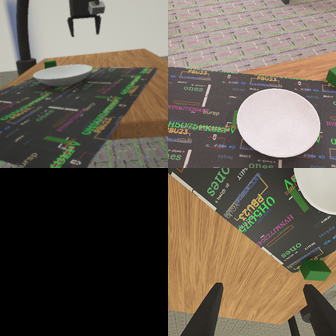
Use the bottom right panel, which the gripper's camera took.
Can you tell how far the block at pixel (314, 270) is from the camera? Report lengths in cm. 20.9 centimeters
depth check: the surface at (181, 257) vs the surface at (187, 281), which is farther The surface at (187, 281)
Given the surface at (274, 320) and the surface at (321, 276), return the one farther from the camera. The surface at (274, 320)
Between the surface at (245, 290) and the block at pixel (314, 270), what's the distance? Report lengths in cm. 17.8 centimeters
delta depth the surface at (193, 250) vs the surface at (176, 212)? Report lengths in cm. 4.6 centimeters
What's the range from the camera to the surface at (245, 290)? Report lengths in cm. 30.2 centimeters
